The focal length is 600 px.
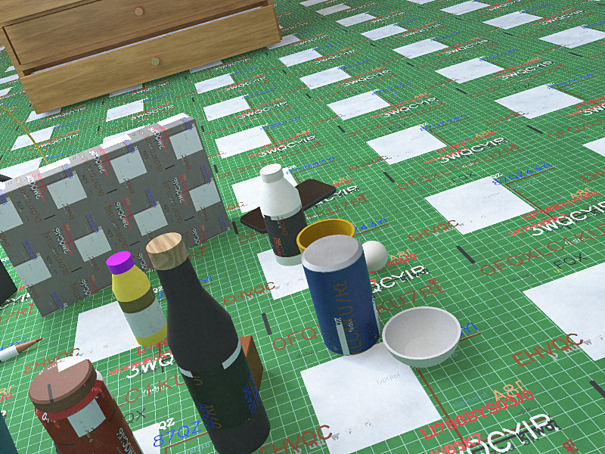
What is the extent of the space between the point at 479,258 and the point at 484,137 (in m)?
0.36

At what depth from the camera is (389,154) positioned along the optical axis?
3.554ft

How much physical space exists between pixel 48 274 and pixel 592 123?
89.2 centimetres

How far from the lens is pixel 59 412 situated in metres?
0.52

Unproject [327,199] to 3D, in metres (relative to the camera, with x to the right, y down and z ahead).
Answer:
(0.041, -0.045, 0.992)

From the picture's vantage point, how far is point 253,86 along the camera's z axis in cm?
165.4

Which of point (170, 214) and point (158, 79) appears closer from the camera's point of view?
point (170, 214)

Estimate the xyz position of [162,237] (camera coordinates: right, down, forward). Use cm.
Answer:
(-11.7, 0.9, 50.1)

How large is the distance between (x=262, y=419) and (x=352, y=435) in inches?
3.45

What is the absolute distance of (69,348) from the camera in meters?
0.80

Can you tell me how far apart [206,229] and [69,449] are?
1.533 ft

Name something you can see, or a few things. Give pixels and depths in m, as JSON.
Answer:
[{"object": "bottle", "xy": [137, 300], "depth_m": 0.729}, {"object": "can", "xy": [342, 293], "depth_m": 0.618}, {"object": "jar", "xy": [80, 409], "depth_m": 0.519}]

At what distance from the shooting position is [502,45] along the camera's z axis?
57.75 inches

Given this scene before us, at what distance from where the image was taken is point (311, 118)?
4.383 feet

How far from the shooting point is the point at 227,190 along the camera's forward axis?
111.3 centimetres

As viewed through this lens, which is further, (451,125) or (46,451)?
(451,125)

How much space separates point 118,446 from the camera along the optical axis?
0.56 m

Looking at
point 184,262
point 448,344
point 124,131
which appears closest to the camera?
point 184,262
